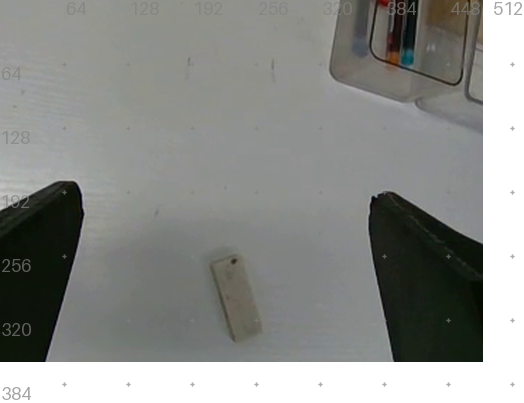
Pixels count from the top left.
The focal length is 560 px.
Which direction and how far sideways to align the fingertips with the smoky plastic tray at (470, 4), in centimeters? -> 17.1 to the right
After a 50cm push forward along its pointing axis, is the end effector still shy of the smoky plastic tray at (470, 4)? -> no
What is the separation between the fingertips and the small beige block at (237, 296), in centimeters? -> 23.7
